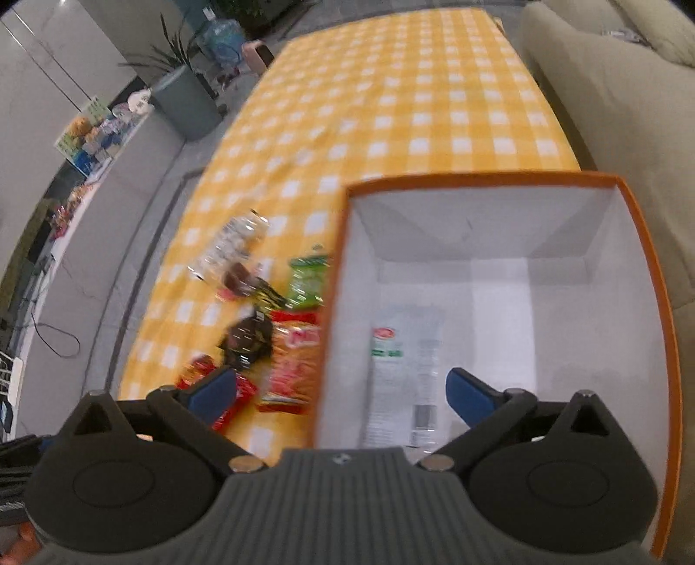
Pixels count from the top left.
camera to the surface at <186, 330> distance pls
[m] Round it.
Estimated at 0.37 meters.
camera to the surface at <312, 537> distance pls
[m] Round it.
Estimated at 0.04 meters.
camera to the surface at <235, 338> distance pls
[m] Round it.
Estimated at 0.30 meters.
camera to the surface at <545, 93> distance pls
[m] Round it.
Estimated at 0.65 meters.
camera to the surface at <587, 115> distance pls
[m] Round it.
Estimated at 0.45 meters.
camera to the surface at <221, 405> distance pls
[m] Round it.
Estimated at 0.11 meters.
